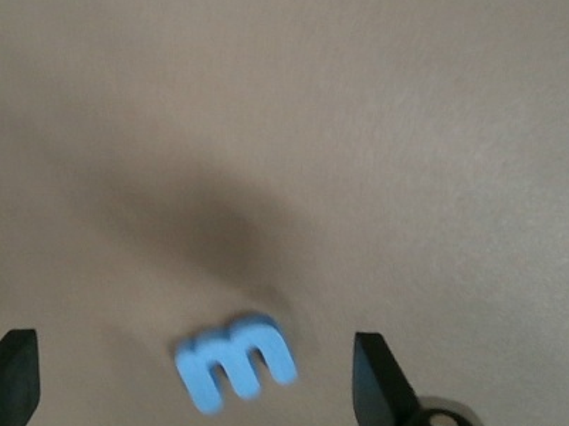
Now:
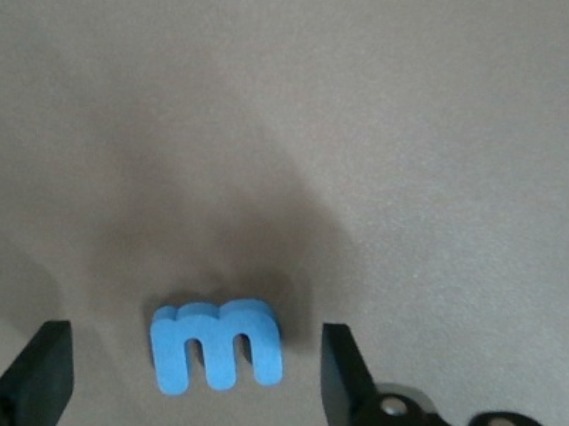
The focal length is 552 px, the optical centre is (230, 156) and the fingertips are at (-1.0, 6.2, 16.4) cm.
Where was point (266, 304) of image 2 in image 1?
[266, 316]
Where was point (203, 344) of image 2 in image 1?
[223, 363]
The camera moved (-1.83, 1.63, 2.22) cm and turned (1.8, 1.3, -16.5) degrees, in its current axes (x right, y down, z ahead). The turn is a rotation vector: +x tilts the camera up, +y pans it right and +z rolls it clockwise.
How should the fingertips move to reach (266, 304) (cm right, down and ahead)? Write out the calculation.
Same point in image 1: (266, 316)
Lens distortion: small
With the camera's turn undone = (266, 316) rotated by (-1.8, -1.3, 16.5) degrees = (204, 337)
Shift in x = 204 − 266 = -62 px
Pixels from centre = 204 − 230 = -26 px
Depth = (focal length × move right − pixels from centre × move ahead) ÷ shift = (552 × (-1.83) − (-26) × 2.22) ÷ (-62) = (-1010.16 − (-57.72)) ÷ (-62) = -952.44 ÷ (-62) = 15.4 cm
Right of the camera = (x − centre x) × depth ÷ focal length = (266 − 230) × 15.4 ÷ 552 = 1.0 cm
Down from the camera = (y − centre y) × depth ÷ focal length = (304 − 156) × 15.4 ÷ 552 = 4.1 cm
From the fingertips = (right, down, depth) − fingertips = (1.0, 4.1, 15.4) − (-1.0, 6.2, 16.4) = (2.0, -2.1, -1.0) cm
Between the fingers? no
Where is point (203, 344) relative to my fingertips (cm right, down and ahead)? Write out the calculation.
Same point in image 1: (223, 363)
Lens distortion: small
With the camera's turn undone = (223, 363) rotated by (-1.8, -1.3, 16.5) degrees = (149, 371)
Shift in x = 149 − 203 = -54 px
Pixels from centre = 149 − 230 = -81 px
Depth = (focal length × move right − pixels from centre × move ahead) ÷ shift = (552 × (-1.83) − (-81) × 2.22) ÷ (-54) = (-1010.16 − (-179.82)) ÷ (-54) = -830.34 ÷ (-54) = 15.4 cm
Right of the camera = (x − centre x) × depth ÷ focal length = (203 − 230) × 15.4 ÷ 552 = -0.8 cm
Down from the camera = (y − centre y) × depth ÷ focal length = (344 − 156) × 15.4 ÷ 552 = 5.2 cm
From the fingertips = (right, down, depth) − fingertips = (-0.8, 5.2, 15.4) − (-1.0, 6.2, 16.4) = (0.2, -1.0, -1.0) cm
Between the fingers? maybe
